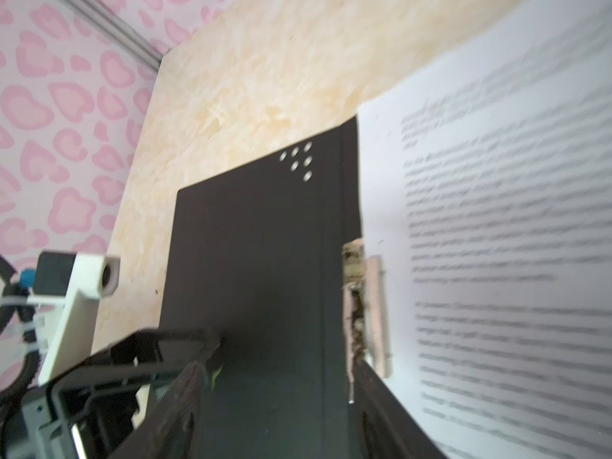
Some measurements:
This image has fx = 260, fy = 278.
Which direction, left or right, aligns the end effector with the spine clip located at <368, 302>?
Easy: right.
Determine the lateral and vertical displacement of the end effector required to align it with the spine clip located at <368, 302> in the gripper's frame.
Move 6.6 centimetres to the right and 3.5 centimetres down.
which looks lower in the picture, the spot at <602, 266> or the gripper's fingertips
In the picture, the gripper's fingertips appear lower than the spot at <602, 266>.
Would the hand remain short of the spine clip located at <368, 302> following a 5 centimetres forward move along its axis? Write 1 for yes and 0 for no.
1
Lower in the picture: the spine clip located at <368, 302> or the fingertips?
In the picture, the fingertips appear lower than the spine clip located at <368, 302>.
